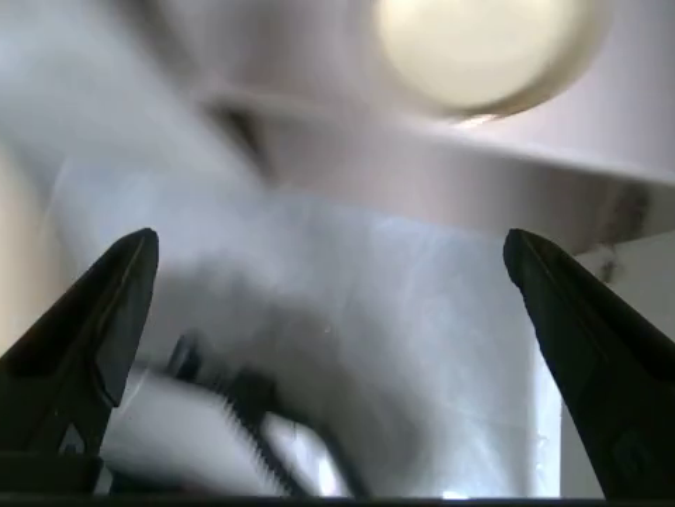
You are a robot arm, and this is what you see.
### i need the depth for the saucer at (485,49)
Somewhere near 14.6 inches.

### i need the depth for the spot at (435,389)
Somewhere near 28.3 inches.

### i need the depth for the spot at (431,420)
Somewhere near 28.2 inches.

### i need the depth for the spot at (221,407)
Somewhere near 19.0 inches.

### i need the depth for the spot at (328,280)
Somewhere near 29.2 inches.

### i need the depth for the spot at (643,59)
Somewhere near 13.9 inches.

